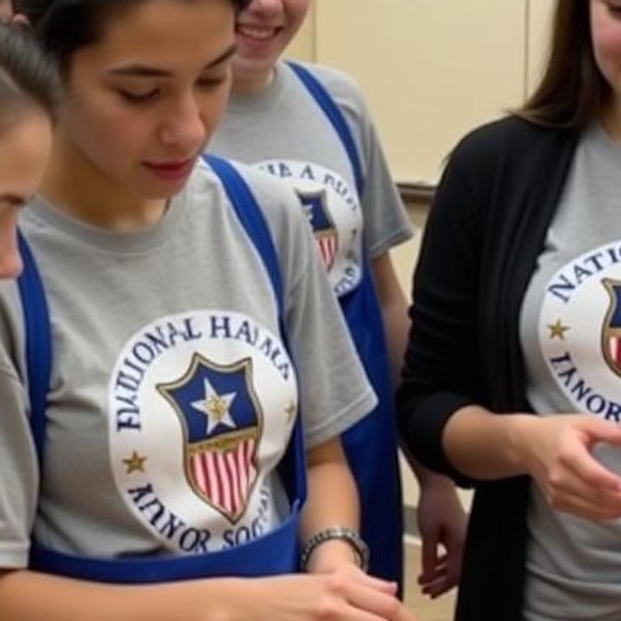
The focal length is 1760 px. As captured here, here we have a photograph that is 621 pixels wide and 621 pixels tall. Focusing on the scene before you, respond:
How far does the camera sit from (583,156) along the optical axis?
1694mm

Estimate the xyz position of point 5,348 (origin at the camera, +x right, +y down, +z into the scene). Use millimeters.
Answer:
(-209, 26, 1195)

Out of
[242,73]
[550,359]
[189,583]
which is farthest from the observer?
[242,73]

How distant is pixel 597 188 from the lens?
5.48 ft

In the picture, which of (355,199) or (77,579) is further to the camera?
(355,199)

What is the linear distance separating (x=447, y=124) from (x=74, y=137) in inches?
131

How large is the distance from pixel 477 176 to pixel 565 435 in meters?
0.31

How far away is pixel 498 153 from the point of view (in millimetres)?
1697

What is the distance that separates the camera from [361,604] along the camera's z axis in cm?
118

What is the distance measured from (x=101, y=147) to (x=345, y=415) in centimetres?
32

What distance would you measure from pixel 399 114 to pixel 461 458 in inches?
121

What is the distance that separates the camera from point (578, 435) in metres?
1.48

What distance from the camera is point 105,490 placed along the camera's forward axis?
4.03 ft

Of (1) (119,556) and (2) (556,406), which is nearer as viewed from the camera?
(1) (119,556)

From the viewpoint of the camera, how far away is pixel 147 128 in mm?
1249

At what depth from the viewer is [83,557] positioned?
122 cm

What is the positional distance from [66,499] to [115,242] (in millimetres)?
193

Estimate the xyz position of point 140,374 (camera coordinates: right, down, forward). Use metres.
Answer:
(-0.12, 0.05, 1.25)

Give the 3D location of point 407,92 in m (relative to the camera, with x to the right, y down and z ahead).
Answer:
(0.25, -0.56, 4.62)

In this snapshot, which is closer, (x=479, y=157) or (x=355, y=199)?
(x=479, y=157)

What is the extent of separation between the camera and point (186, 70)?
1262 millimetres

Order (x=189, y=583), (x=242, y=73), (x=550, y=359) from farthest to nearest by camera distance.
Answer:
(x=242, y=73)
(x=550, y=359)
(x=189, y=583)

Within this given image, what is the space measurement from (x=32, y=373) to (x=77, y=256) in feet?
0.35
